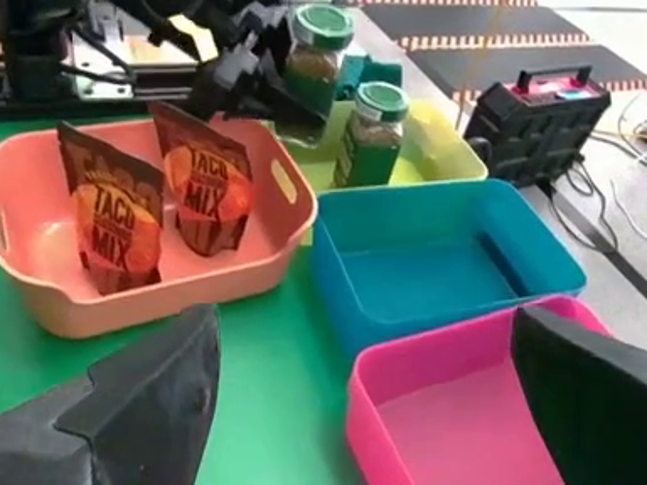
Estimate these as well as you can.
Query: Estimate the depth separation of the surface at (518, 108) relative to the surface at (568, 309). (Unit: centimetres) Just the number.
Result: 149.5
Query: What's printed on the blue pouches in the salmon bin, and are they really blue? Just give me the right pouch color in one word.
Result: Brown
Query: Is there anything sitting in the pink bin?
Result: No, it looks empty.
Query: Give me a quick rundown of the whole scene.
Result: Several colorful plastic bins sit on a green surface, with two taco mix pouches in the salmon one and green-lidded jars at the yellow one. The blue and pink bins look empty. Dark gripper fingers show at the bottom corners, and there's other robot hardware at the top left plus a black box with a handle and some cables on the right.
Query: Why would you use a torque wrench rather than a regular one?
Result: It lets you tighten a fastener to a specific torque so it isn't too loose or over-tightened.
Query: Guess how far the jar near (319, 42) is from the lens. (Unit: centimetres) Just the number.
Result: 40.7
